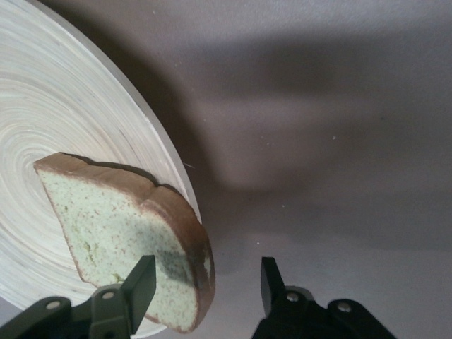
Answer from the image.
- the bread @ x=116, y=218 lateral displacement from the gripper axis: Left by 6 centimeters.
- the bread observed depth: 17 centimeters.
